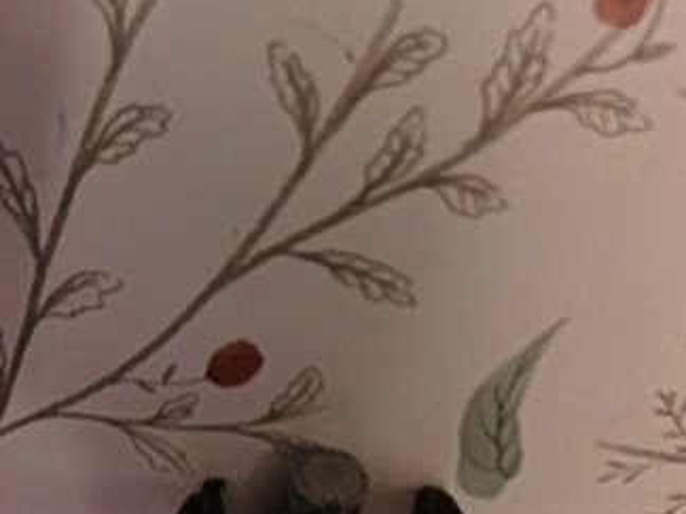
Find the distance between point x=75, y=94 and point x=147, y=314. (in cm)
around 2.7 cm
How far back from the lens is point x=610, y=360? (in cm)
around 8.2 cm
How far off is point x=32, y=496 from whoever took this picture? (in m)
around 0.101 m
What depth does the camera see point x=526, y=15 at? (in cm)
around 5.9 cm
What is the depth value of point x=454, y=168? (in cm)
around 6.8 cm
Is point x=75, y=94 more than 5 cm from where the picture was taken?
yes
